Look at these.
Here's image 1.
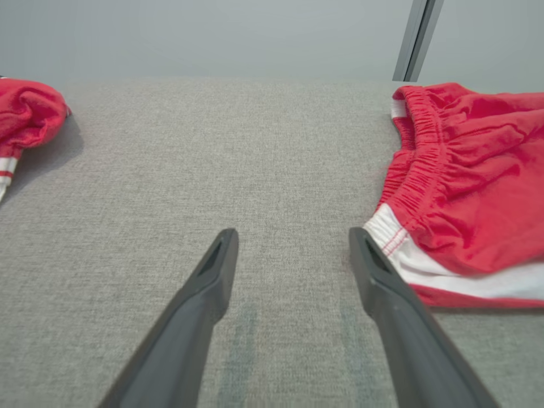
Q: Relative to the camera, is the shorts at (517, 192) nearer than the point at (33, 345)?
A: No
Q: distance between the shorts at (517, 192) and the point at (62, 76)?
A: Measured point to point, the shorts at (517, 192) and the point at (62, 76) are 0.835 metres apart.
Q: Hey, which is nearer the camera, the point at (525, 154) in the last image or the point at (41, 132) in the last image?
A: Checking the point at (525, 154) in the last image against the point at (41, 132) in the last image, the one with less depth is the point at (525, 154) in the last image.
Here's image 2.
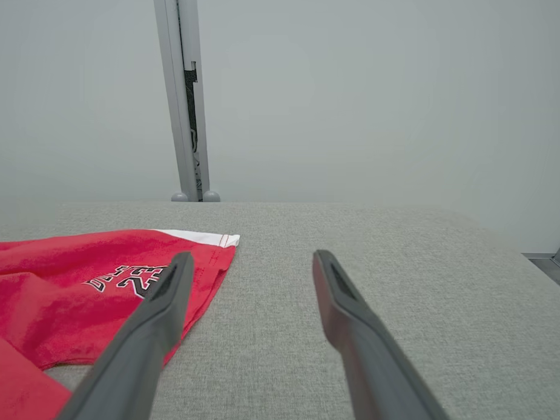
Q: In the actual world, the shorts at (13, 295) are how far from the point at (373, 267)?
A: Going straight from the shorts at (13, 295) to the point at (373, 267) covers 0.290 metres.
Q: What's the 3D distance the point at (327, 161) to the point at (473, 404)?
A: Measured in 3D, the distance from the point at (327, 161) to the point at (473, 404) is 0.539 metres.
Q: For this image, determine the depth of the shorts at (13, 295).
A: By my estimate, the shorts at (13, 295) are 0.185 metres from the camera.
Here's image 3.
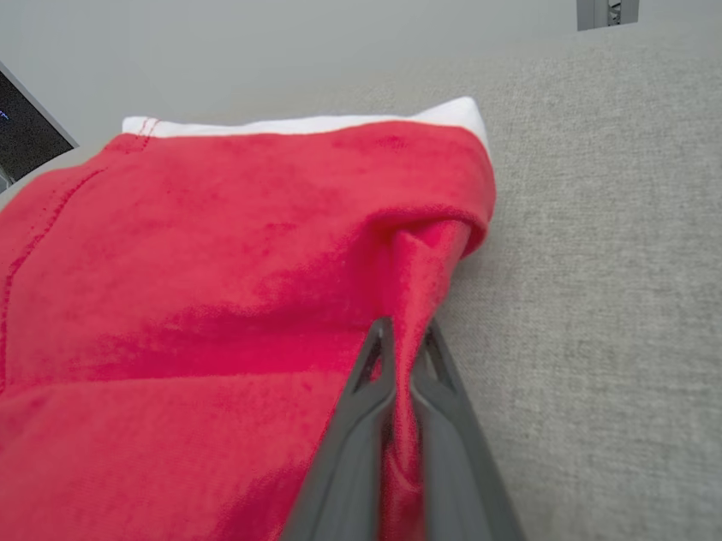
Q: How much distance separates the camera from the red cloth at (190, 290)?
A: From where the picture was taken, the red cloth at (190, 290) is about 0.112 metres away.
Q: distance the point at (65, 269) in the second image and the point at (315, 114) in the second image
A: The point at (315, 114) in the second image lies at a distance from the point at (65, 269) in the second image of about 0.521 metres.
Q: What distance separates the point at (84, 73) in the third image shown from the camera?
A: Along the camera's viewing axis, the point at (84, 73) in the third image shown is 0.779 metres out.
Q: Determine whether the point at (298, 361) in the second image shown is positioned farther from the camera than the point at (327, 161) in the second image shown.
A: No
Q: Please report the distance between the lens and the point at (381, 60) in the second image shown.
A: The camera sees the point at (381, 60) in the second image shown at a depth of 0.582 metres.
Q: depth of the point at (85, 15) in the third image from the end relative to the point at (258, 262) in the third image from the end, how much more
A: Taking the point at (258, 262) in the third image from the end as the reference, the point at (85, 15) in the third image from the end is farther away by 0.425 metres.
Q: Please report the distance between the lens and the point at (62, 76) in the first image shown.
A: The z-distance from the camera to the point at (62, 76) in the first image shown is 0.652 metres.
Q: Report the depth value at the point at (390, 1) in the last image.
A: Looking through the camera, the point at (390, 1) in the last image is about 0.524 metres away.
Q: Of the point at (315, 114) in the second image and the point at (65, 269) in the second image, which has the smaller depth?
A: Of the point at (315, 114) in the second image and the point at (65, 269) in the second image, the shallower in depth is the point at (65, 269) in the second image.
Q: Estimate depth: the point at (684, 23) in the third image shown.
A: The estimated depth of the point at (684, 23) in the third image shown from the camera is 0.202 metres.
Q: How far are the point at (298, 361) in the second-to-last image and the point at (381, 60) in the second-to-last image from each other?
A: Straight-line distance, the point at (298, 361) in the second-to-last image to the point at (381, 60) in the second-to-last image: 0.565 metres.
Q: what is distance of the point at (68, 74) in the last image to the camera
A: The camera sees the point at (68, 74) in the last image at a depth of 0.795 metres.
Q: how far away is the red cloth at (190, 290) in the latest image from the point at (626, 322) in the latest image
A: The Euclidean distance from the point at (626, 322) in the latest image to the red cloth at (190, 290) in the latest image measures 0.111 metres.
